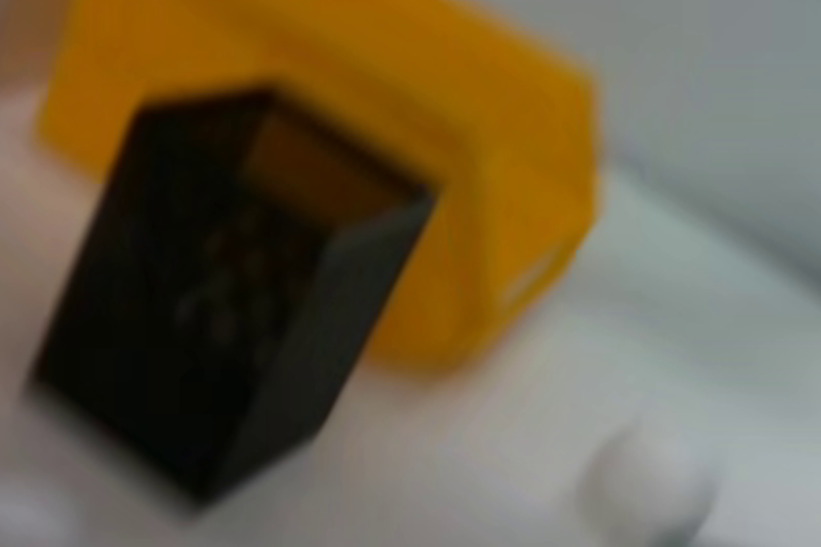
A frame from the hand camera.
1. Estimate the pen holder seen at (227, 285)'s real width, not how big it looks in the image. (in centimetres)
9.7 cm.
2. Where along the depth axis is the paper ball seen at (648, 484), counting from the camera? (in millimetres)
462 mm.
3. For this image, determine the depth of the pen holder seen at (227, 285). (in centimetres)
35.9 cm.
